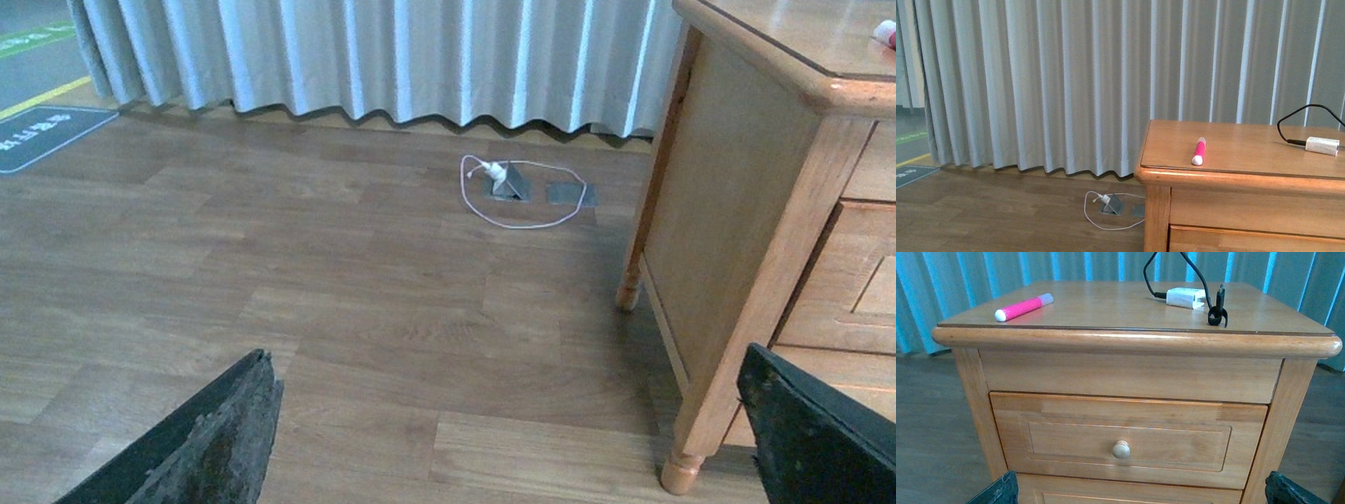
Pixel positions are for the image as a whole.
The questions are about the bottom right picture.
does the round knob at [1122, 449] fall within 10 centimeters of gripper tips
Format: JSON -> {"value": false}
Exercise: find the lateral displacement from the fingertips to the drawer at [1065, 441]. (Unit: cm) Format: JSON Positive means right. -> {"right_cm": -7.6}
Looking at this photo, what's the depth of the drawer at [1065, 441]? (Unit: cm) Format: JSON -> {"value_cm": 43.9}
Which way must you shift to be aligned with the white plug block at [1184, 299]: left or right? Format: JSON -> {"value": "right"}
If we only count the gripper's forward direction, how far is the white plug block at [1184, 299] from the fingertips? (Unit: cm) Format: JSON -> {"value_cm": 37.9}
